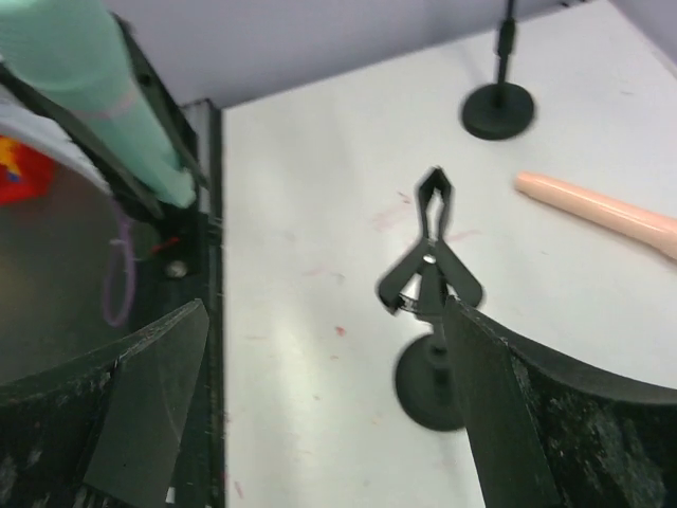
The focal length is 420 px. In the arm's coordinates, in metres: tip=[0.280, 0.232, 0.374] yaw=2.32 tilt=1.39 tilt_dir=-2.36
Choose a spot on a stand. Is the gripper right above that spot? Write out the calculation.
Stand: pixel (424, 381)
Where the gripper would land: (402, 432)
Error right in the picture ≈ 0.029 m
Error up in the picture ≈ 0.051 m
Picture right, in the arm's axes = (cos(yaw), sin(yaw)) = (cos(2.32), sin(2.32)) = (-0.681, 0.732)
Picture up, in the arm's axes = (-sin(yaw), cos(yaw)) = (-0.732, -0.681)
Move = error right × picture right + error up × picture up = 0.029 × (-0.681, 0.732) + 0.051 × (-0.732, -0.681) = (-0.057, -0.014) m
Target = tip + move = (0.280, 0.232) + (-0.057, -0.014) = (0.223, 0.218) m
Distance to move = √((-0.057)² + (-0.014)²) = 0.059 m
Lined up (within 0.02 m)? 0.059 ≥ 0.02, so no
